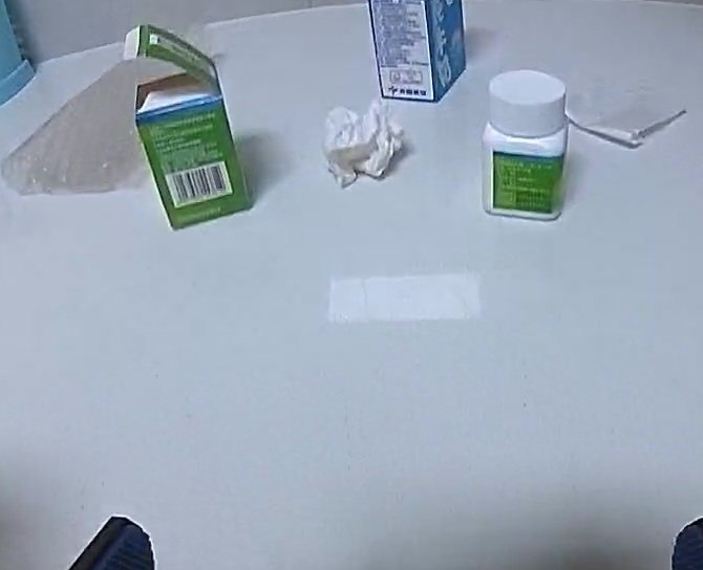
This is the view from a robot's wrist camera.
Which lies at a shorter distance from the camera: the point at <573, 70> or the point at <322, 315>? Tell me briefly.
Going with the point at <322, 315>.

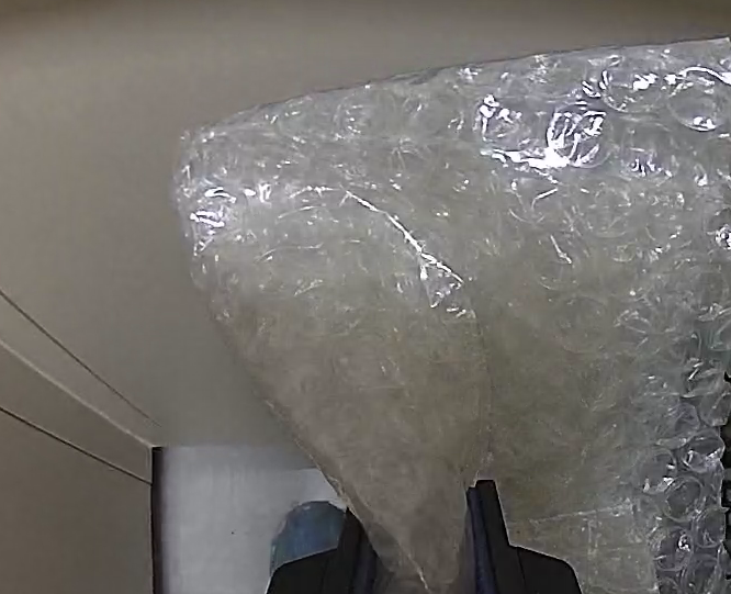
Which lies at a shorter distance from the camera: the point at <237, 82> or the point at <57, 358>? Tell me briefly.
Going with the point at <237, 82>.

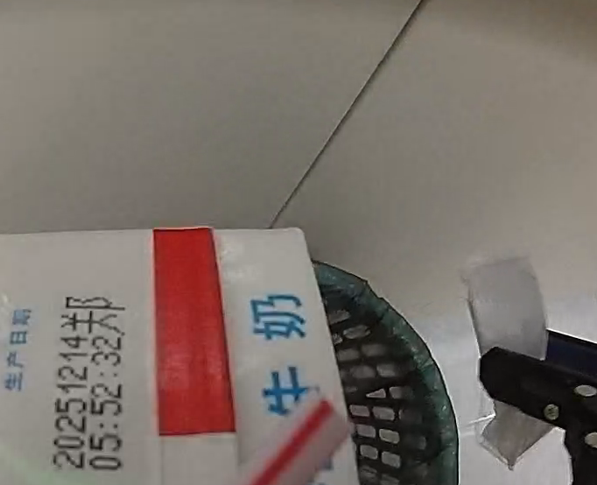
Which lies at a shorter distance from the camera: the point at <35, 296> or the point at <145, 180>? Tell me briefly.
Going with the point at <35, 296>.

